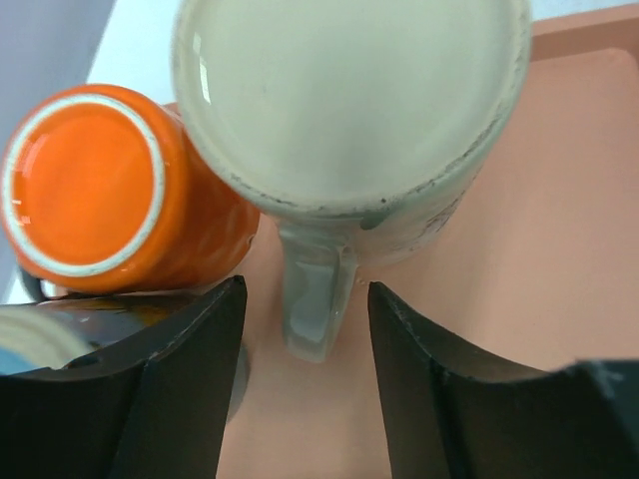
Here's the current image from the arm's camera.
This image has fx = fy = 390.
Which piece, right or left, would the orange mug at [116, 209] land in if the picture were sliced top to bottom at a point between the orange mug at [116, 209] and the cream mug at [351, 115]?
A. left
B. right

A

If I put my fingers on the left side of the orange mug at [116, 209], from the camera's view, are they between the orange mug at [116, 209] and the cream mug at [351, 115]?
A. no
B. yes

A

